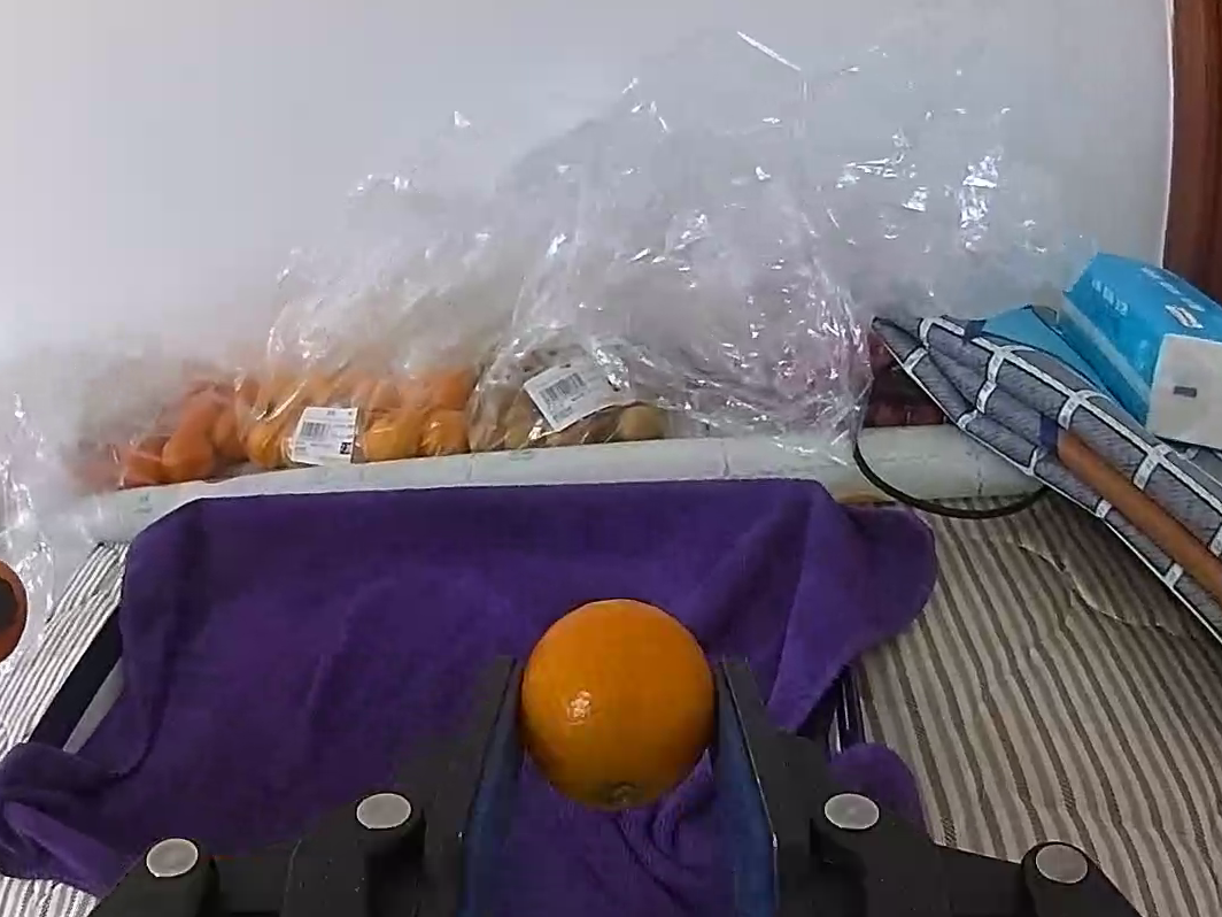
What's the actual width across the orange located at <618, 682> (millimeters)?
~31 mm
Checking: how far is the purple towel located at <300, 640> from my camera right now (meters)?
~0.299 m
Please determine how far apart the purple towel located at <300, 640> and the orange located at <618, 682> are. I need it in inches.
~9.8 in
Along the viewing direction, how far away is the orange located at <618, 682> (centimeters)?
~10.2 cm
